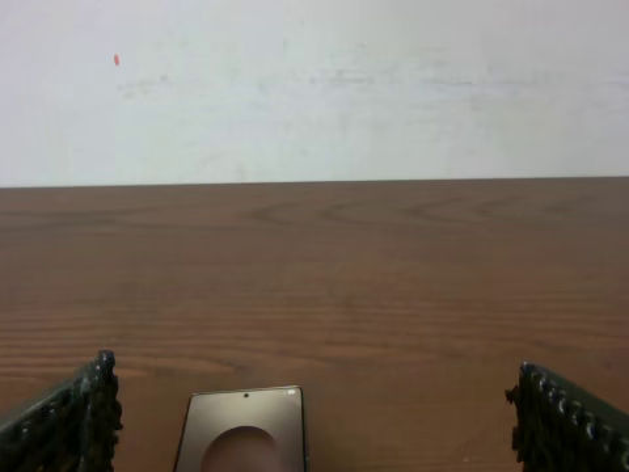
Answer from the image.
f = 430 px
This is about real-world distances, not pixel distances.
The Euclidean distance from point [151, 135] to point [243, 404] measures 42.1 cm.
The distance between the lens and point [151, 135] is 57.9 cm.
The photo places point [16, 416] at a depth of 6.5 cm.
From the viewpoint of this photo, point [421, 332] is 35.6 cm away.
The segment joining point [421, 332] and point [304, 349] has a length of 10.0 cm.
Relative to the camera, point [243, 404] sits at a depth of 28.5 cm.
The distance between the lens and point [304, 349] is 33.7 cm.
